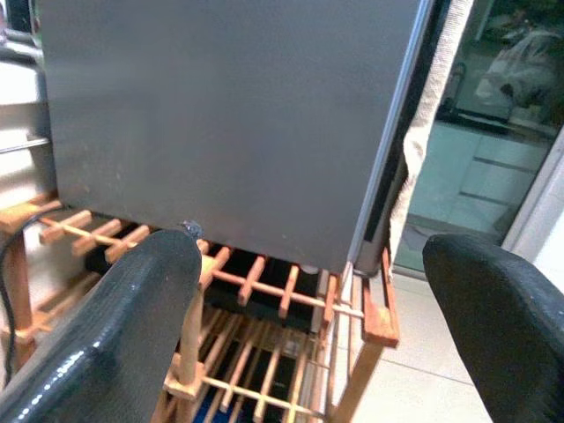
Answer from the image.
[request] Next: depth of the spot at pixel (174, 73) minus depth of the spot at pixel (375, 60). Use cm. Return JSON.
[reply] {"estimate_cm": 5.9}
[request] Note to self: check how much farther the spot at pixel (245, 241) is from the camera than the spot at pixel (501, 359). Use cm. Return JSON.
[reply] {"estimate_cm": 38.7}
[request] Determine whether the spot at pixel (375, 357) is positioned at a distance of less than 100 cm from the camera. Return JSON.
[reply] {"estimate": true}
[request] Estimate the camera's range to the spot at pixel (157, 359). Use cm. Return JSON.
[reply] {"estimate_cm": 7.3}
